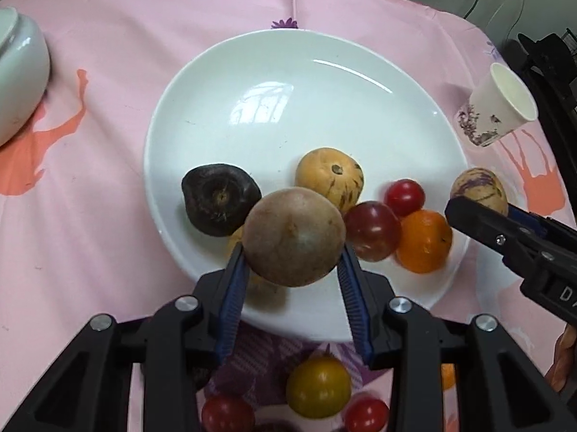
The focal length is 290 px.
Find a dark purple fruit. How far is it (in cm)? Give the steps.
Location: (219, 199)
Endpoints: (185, 206), (261, 192)
Size in the image = √((261 - 185)² + (206 - 192)²) = 77 px
Actual size ≈ 4.8 cm
Distance = focal length × actual size / size in the image = 290 × 4.8 / 77 = 18.1 cm
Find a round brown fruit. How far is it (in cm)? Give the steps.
Location: (293, 237)
Endpoints: (245, 221), (341, 253)
Size in the image = √((341 - 245)² + (253 - 221)²) = 101 px
Actual size ≈ 3.9 cm
Distance = focal length × actual size / size in the image = 290 × 3.9 / 101 = 11.2 cm
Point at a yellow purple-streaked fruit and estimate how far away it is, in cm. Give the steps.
Location: (331, 177)
Endpoints: (301, 158), (360, 194)
Size in the image = √((360 - 301)² + (194 - 158)²) = 69 px
Actual size ≈ 4.5 cm
Distance = focal length × actual size / size in the image = 290 × 4.5 / 69 = 18.9 cm
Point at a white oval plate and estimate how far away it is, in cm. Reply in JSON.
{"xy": [293, 72], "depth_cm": 25.1}
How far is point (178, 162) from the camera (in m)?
0.185
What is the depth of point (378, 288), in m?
0.085
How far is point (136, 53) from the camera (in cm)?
22.1
